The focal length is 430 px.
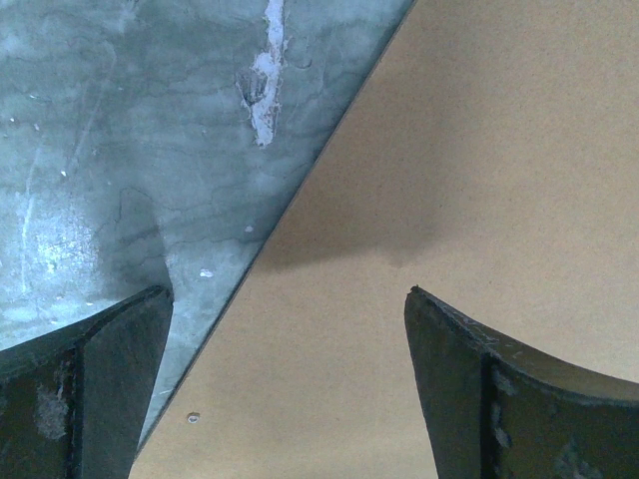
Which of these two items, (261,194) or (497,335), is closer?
(497,335)

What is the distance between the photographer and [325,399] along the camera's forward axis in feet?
0.632

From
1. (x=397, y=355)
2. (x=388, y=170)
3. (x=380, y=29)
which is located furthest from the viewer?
(x=397, y=355)

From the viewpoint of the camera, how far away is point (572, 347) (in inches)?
8.57

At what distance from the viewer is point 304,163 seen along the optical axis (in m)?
0.139

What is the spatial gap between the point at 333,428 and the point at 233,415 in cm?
5.1

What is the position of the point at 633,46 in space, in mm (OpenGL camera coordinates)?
(104, 64, -146)

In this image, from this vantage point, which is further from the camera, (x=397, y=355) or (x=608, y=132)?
(x=397, y=355)

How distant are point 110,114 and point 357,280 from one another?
10.1 centimetres

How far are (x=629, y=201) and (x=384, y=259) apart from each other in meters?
0.106

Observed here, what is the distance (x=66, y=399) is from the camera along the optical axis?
82mm

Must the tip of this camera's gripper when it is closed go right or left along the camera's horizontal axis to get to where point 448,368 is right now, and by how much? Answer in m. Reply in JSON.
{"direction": "right", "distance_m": 0.043}

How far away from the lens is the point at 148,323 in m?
0.126

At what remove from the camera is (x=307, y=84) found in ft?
0.417

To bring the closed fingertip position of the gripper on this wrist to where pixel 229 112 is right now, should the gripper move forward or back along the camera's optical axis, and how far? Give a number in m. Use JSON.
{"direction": "back", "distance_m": 0.023}

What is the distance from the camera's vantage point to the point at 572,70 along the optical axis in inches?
5.71

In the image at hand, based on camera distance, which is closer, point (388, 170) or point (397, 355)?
point (388, 170)

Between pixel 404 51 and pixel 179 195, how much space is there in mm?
81

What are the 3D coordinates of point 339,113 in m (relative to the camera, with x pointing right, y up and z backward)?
(0.006, 0.039, -0.134)

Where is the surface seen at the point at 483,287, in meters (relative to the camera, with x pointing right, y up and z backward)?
(0.068, -0.020, -0.182)

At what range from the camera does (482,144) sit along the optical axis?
0.492ft

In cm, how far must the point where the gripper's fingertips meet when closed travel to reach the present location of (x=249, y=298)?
1.6

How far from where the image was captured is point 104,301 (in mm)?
145

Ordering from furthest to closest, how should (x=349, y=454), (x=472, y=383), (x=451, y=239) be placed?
(x=349, y=454) → (x=451, y=239) → (x=472, y=383)

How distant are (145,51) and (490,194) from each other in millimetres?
124

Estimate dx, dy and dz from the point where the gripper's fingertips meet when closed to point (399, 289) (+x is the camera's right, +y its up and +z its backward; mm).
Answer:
(44, -2, -23)

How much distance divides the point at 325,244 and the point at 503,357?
79mm
